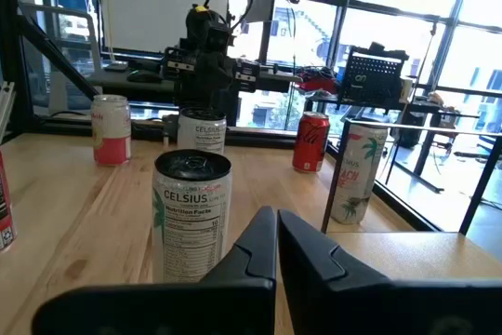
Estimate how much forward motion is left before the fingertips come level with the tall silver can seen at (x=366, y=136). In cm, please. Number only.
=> 31.6
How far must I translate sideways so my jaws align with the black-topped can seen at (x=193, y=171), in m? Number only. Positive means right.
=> -0.051
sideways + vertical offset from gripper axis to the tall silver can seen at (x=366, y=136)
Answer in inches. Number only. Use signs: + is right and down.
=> [+5.7, +2.0]
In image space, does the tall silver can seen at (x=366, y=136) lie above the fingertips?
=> yes
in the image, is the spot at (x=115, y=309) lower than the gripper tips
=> yes
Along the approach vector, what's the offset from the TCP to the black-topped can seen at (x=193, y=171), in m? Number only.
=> 0.092
